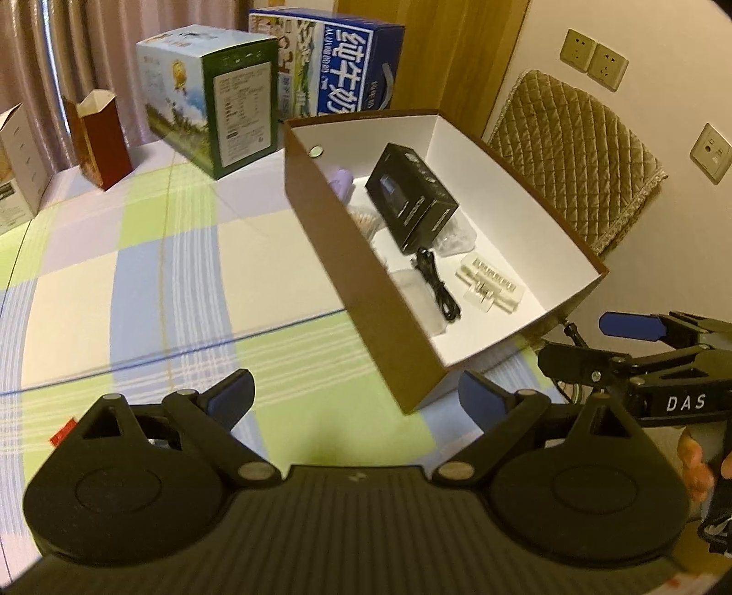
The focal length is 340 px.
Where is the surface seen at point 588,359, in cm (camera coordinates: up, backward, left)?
(-3.4, -14.0, -11.5)

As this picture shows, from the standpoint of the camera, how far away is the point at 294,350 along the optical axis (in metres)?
0.338

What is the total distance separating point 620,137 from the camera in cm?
47.8

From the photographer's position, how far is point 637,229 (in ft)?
1.818

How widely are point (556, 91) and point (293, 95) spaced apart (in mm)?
576

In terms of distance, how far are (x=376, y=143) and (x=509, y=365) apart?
351 mm

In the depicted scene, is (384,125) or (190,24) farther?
(190,24)

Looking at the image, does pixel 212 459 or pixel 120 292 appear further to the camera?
pixel 120 292

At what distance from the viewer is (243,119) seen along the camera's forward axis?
43.4 centimetres

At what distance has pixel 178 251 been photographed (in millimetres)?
387

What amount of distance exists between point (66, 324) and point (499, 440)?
451mm

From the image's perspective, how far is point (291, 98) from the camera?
54.0 cm

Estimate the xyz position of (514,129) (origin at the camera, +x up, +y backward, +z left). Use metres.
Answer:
(0.398, -0.709, -0.388)

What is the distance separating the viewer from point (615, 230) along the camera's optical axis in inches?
21.35

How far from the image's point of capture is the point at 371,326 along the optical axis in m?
0.316

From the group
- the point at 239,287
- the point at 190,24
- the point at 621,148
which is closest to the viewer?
the point at 239,287

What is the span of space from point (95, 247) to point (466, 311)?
19.76 inches

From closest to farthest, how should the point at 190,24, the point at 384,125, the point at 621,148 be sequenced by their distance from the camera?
the point at 384,125, the point at 621,148, the point at 190,24

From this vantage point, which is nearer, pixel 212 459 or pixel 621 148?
pixel 212 459

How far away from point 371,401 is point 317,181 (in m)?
0.223

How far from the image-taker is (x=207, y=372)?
0.308m

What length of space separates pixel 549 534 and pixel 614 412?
0.168 feet

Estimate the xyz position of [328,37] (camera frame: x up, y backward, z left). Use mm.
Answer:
(387, -416, 44)
